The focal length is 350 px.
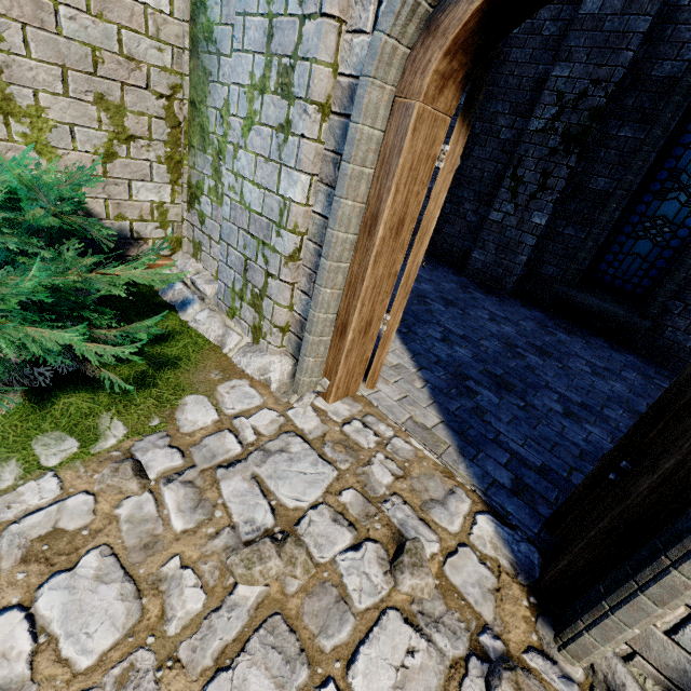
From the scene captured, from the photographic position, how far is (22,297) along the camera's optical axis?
5.51 ft

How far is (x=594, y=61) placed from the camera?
510 cm

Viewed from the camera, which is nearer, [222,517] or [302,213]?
[222,517]

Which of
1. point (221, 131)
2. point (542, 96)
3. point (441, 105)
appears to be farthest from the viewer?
point (542, 96)

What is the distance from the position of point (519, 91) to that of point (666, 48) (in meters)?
1.91

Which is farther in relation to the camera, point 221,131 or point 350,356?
point 221,131

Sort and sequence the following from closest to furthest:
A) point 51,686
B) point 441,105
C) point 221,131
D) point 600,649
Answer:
point 51,686 → point 600,649 → point 441,105 → point 221,131

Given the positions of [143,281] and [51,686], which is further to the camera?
[143,281]

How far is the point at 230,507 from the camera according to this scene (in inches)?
75.0

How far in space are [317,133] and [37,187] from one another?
1.61 metres

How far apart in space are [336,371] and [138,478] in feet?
4.56

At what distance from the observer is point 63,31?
2.55 metres

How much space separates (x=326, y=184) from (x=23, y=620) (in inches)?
102

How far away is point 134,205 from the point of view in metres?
3.44

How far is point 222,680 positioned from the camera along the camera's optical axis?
1.38 metres

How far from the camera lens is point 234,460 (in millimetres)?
2137

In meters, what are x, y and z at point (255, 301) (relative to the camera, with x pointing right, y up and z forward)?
(-0.74, 0.36, 2.84)

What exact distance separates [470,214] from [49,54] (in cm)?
658

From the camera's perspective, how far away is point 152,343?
2.88m

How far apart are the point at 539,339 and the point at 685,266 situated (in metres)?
2.24

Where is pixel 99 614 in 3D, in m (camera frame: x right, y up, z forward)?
(-1.05, -1.16, 1.48)

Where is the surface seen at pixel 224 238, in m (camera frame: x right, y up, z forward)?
(-1.04, 0.92, 2.96)

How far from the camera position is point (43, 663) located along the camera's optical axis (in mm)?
1348
